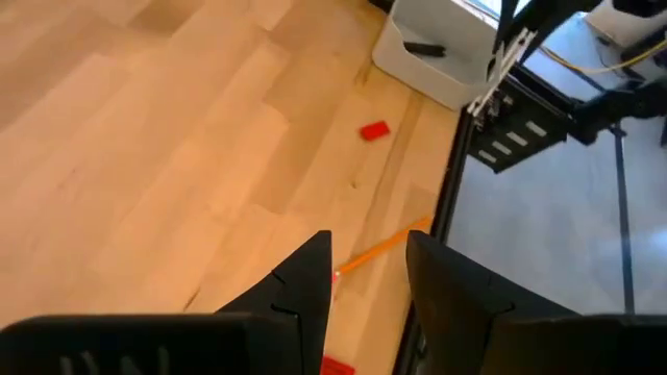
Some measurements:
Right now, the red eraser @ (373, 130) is 40.1 cm from the gripper tips.
